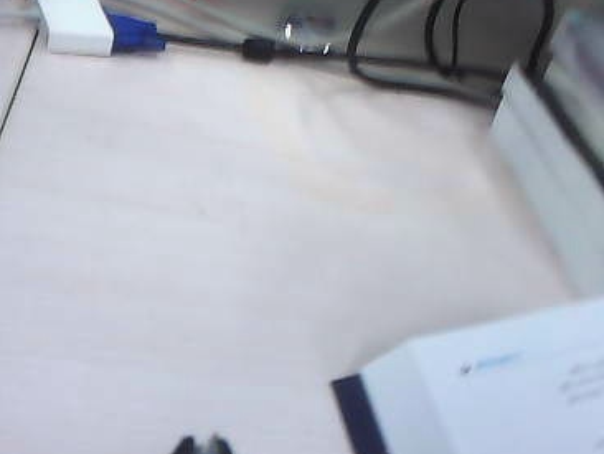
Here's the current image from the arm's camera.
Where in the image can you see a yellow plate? Not in this picture
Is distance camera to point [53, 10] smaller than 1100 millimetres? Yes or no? Yes
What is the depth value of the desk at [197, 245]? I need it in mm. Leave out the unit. 349
